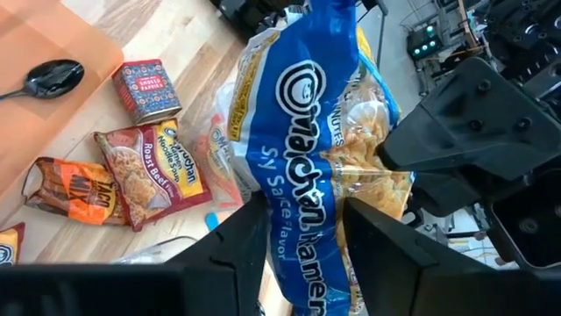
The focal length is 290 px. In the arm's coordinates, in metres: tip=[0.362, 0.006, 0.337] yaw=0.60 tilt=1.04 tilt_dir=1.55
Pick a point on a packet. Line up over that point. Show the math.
Packet: at (320, 132)
Spot straight below the gripper: (80, 259)
Error right in the image ≈ -0.014 m (measured parallel to the ground, though from here the point appears right of the landing spot)
Error up in the image ≈ 0.020 m
Image right, in the arm's axes = (cos(yaw), sin(yaw)) = (cos(0.60), sin(0.60)) = (0.825, 0.565)
Image up, in the arm's axes = (-sin(yaw), cos(yaw)) = (-0.565, 0.825)
Move = error right × image right + error up × image up = -0.014 × (0.825, 0.565) + 0.020 × (-0.565, 0.825) = (-0.023, 0.009) m
Goal = tip + move = (0.362, 0.006) + (-0.023, 0.009) = (0.339, 0.015) m
Length of the move = √((-0.023)² + 0.009²) = 0.025 m
Lined up already (within 0.02 m)? 0.025 ≥ 0.02, so no
